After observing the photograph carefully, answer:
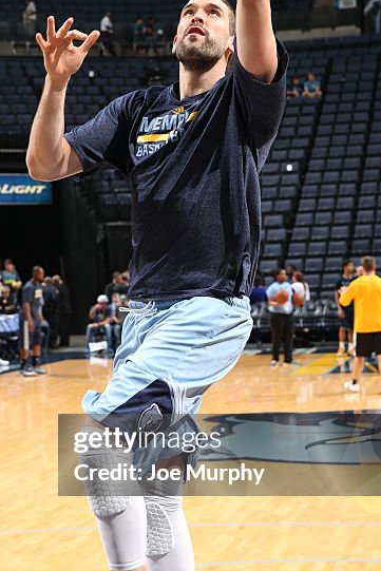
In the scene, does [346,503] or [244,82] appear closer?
[244,82]

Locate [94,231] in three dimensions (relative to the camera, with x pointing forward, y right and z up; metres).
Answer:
(26.15, -2.16, 1.21)

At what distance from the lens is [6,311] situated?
71.8ft

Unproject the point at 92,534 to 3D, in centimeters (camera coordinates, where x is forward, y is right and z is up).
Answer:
(791, -67, -169)

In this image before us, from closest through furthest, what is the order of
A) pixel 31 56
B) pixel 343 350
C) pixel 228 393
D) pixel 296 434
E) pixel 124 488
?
1. pixel 124 488
2. pixel 296 434
3. pixel 228 393
4. pixel 343 350
5. pixel 31 56

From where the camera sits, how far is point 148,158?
11.4 feet

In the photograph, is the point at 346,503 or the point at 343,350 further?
the point at 343,350

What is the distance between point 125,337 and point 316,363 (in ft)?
52.4

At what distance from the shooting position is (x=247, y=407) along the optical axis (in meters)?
13.8

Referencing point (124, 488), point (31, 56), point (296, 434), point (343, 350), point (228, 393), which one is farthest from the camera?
point (31, 56)

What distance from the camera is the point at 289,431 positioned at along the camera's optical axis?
11821 mm

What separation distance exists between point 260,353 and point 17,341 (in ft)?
15.0

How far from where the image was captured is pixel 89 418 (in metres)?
3.26

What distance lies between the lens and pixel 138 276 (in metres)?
3.44

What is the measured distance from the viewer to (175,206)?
11.0ft

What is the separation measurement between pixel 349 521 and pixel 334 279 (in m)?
15.7

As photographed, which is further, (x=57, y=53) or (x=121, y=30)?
(x=121, y=30)

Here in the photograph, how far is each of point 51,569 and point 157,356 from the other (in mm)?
4135

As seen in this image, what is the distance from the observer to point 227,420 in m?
12.7

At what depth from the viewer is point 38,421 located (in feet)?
44.1

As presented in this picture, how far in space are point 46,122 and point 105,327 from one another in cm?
1838

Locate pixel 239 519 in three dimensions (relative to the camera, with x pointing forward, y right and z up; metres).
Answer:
(8.38, 0.35, -1.68)

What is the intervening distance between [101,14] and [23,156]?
332 inches
